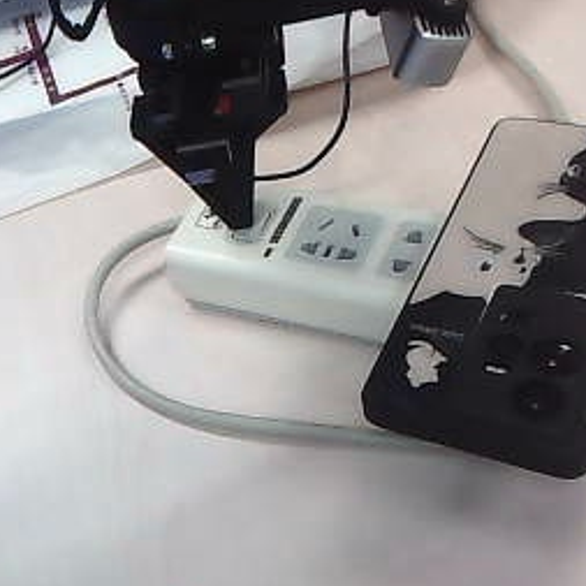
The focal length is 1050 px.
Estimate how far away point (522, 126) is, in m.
0.45
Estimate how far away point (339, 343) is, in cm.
45.8
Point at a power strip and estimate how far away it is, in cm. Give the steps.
Location: (323, 265)
Opposite edges: (285, 322), (312, 195)
Apparent size = sqrt((312 - 285)^2 + (322 - 195)^2) = 130 px
True size: about 5.9 cm
Distance from the camera = focal length * true size / apparent size = 1050 * 5.9 / 130 = 47.7 cm
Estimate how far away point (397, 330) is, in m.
0.40
